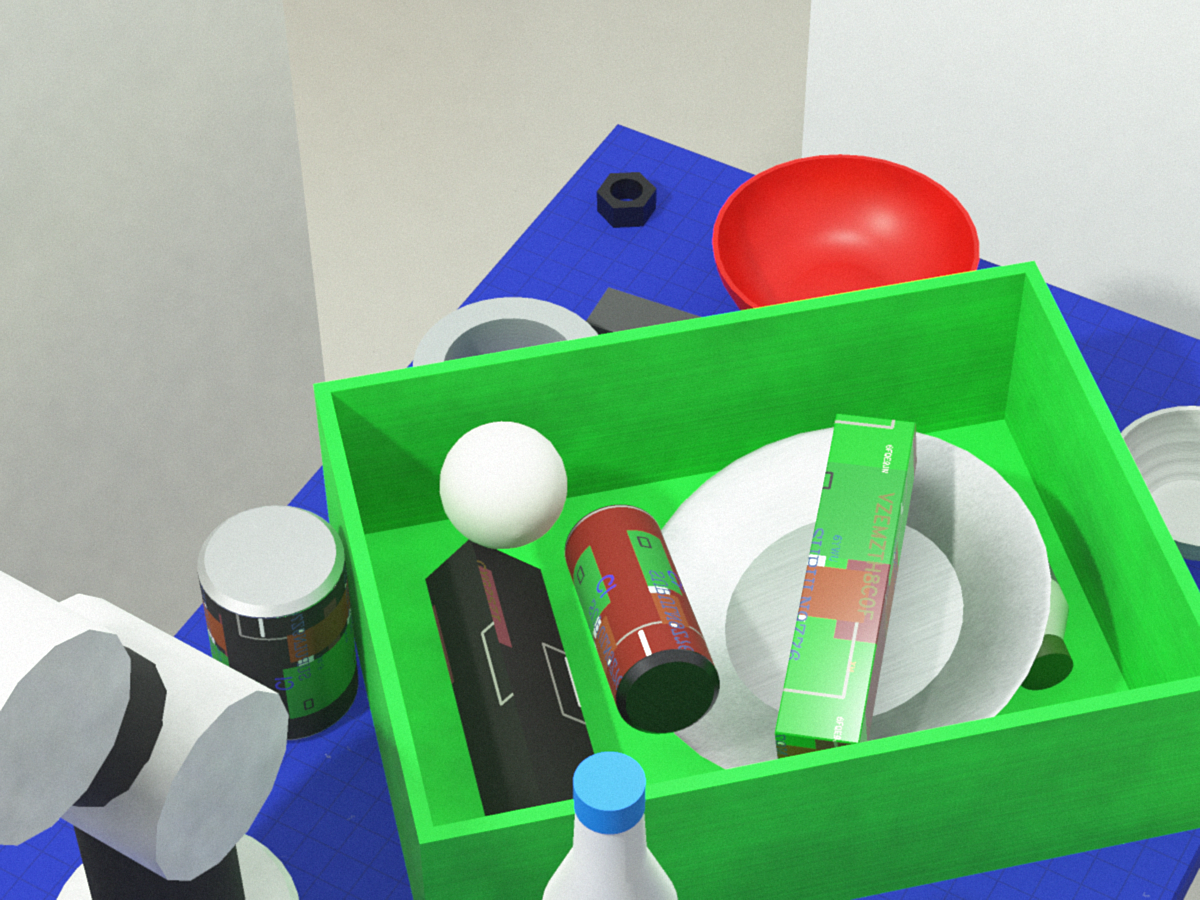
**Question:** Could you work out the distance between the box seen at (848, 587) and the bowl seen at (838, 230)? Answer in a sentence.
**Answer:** From the box seen at (848, 587) to the bowl seen at (838, 230) it is 0.36 m.

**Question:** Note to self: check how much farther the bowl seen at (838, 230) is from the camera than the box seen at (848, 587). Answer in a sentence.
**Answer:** From the camera, the bowl seen at (838, 230) is more distant than the box seen at (848, 587) by 0.30 m.

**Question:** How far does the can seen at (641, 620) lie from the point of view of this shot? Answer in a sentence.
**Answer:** Measured from the camera, the can seen at (641, 620) is 1.39 m away.

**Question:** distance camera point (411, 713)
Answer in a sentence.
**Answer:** From the viewpoint of this photo, point (411, 713) is 1.47 m away.

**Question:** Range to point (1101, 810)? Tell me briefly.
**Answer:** Point (1101, 810) appears at a camera distance of 1.39 m.

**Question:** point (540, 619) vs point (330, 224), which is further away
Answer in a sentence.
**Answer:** Checking point (540, 619) against point (330, 224), the farther from the camera turns out to be point (330, 224).

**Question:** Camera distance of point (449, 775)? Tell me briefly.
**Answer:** Point (449, 775) appears at a camera distance of 1.44 m.

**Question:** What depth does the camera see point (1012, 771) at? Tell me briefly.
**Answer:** Point (1012, 771) sits 1.34 m from the camera.

